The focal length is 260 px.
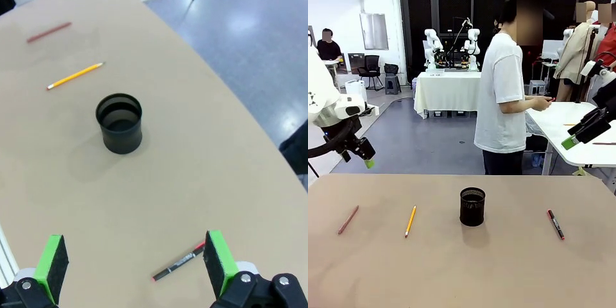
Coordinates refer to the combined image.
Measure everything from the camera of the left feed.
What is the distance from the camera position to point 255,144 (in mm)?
550

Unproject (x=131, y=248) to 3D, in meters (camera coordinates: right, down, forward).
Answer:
(-0.040, 0.174, 0.456)

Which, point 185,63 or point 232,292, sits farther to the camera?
point 185,63

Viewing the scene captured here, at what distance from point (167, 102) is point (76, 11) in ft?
1.45

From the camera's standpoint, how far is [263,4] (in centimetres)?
229.4

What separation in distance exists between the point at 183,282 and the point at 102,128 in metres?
0.32

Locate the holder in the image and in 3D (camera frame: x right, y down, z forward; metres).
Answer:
[118,122], at (-0.072, -0.064, 0.530)

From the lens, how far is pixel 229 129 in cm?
56.2

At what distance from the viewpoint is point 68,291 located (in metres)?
0.42

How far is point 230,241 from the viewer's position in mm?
468

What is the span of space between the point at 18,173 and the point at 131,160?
245mm

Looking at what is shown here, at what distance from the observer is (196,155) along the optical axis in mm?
533

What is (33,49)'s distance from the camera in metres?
0.64

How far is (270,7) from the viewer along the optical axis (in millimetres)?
2286

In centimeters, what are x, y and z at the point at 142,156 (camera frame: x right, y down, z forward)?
(-2.4, 0.5, 52.8)

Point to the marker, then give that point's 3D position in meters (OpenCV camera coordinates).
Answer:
(180, 262), at (0.051, 0.195, 0.441)

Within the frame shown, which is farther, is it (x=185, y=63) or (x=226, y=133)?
(x=185, y=63)

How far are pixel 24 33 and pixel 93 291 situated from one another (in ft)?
2.38

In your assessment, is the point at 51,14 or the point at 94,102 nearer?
the point at 94,102
